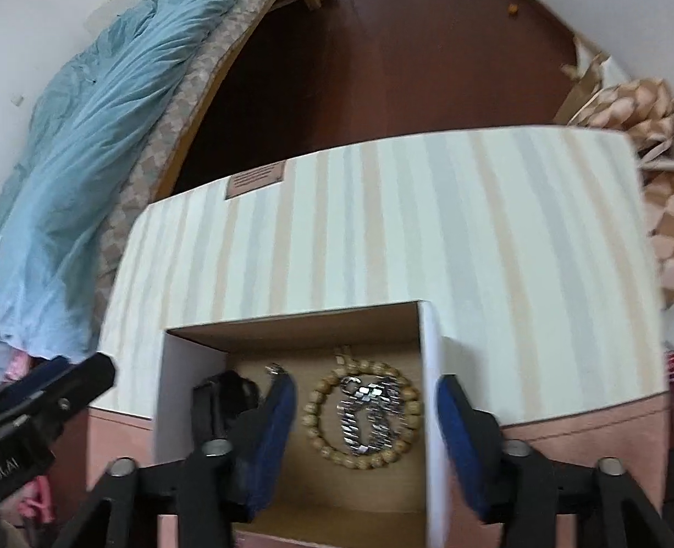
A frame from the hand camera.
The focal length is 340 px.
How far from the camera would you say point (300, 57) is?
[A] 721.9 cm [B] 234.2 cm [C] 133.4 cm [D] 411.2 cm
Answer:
[C]
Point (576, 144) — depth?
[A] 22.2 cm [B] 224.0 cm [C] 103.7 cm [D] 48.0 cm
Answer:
[A]
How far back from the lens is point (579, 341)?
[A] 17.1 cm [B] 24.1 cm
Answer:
[A]
